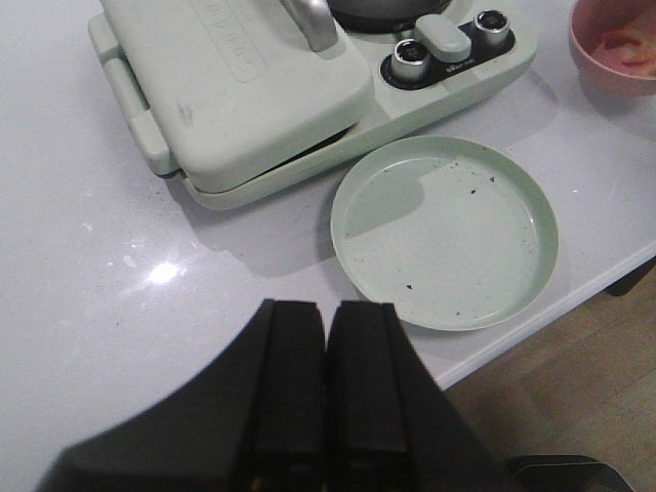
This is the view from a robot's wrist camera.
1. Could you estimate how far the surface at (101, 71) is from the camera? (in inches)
21.5
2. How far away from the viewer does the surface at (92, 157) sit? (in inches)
19.2
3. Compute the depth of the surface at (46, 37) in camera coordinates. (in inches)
22.7
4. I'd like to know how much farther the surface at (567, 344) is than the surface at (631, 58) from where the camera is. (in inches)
26.8
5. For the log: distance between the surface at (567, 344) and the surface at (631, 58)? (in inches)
33.6
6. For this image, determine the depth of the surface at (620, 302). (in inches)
48.7
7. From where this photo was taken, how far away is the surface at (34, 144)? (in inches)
19.6
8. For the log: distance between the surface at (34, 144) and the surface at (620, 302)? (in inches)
50.0
